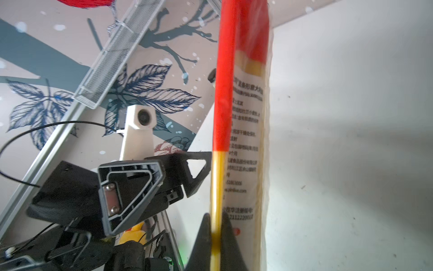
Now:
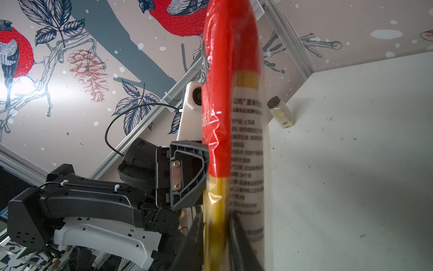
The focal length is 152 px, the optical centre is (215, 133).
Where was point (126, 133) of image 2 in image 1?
[38, 150]
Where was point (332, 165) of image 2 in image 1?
[273, 126]
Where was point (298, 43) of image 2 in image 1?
hidden
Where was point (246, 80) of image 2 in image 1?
moved
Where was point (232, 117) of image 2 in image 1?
moved
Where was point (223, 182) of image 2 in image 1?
moved
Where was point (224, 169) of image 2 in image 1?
moved
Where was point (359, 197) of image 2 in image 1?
[297, 151]
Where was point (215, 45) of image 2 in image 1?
moved
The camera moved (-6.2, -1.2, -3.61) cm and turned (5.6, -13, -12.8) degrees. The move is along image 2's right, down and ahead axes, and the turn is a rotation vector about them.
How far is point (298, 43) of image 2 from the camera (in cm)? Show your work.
In image 1: hidden, so can't triangulate
Estimated depth ≈ 64.0 cm
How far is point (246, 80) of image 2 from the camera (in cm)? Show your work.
In image 1: it moved, so can't triangulate
Estimated depth ≈ 8.7 cm
